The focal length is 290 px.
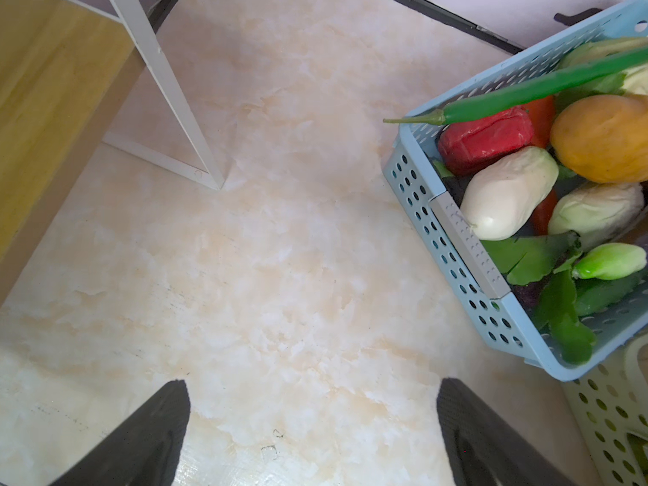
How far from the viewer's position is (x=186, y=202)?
0.275 m

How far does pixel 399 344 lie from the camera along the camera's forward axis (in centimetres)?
27.5

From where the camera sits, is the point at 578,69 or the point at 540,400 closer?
the point at 578,69

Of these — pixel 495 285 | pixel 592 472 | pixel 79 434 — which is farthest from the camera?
pixel 592 472

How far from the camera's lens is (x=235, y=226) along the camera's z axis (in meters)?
0.276

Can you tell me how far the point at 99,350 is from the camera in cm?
24.3

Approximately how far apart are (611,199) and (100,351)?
0.448 metres

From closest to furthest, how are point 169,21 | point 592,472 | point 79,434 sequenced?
point 79,434, point 592,472, point 169,21

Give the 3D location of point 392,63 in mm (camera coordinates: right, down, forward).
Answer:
(79, -196, 331)

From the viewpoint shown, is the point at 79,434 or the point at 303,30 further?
the point at 303,30

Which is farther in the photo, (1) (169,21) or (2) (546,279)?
(1) (169,21)

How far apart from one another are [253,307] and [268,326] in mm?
21

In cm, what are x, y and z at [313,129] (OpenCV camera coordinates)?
(-1.2, -11.5, 30.5)

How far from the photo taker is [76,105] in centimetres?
11.6

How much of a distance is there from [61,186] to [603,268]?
1.047 ft

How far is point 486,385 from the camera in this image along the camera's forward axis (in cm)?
27.7

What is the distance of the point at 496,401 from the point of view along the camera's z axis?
10.86 inches

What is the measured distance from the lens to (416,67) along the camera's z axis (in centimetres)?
33.4

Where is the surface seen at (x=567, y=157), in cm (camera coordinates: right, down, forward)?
(20.8, -6.9, 25.3)

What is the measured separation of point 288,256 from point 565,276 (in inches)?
8.57

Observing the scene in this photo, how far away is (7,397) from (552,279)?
0.450 m

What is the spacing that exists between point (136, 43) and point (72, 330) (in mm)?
241

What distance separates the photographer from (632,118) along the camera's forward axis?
0.224 m
